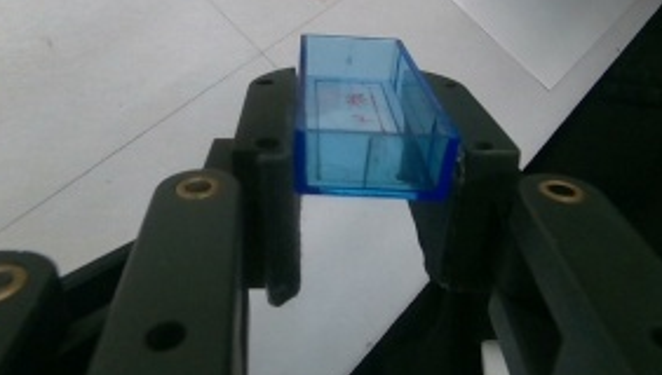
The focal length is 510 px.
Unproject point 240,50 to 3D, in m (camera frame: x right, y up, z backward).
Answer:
(-0.036, 0.055, -0.201)

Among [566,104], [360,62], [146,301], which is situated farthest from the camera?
[566,104]

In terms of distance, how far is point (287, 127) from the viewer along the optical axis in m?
0.094

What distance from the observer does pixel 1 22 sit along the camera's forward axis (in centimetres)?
17.8

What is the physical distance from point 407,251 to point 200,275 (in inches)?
5.30

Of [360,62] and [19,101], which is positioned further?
[19,101]

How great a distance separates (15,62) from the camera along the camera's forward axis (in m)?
0.174

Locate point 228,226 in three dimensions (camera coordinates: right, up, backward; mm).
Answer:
(-14, -5, -72)

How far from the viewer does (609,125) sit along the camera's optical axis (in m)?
0.255

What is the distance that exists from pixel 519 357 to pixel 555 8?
234 mm

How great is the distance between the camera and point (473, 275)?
97mm

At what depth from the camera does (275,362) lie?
0.536ft

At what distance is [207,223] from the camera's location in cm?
7.2

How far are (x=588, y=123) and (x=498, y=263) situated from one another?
19.2 centimetres

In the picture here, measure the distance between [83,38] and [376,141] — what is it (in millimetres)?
145

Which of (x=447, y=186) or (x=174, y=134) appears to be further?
(x=174, y=134)

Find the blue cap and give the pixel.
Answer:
(372, 120)

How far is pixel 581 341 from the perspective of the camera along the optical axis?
0.203 ft
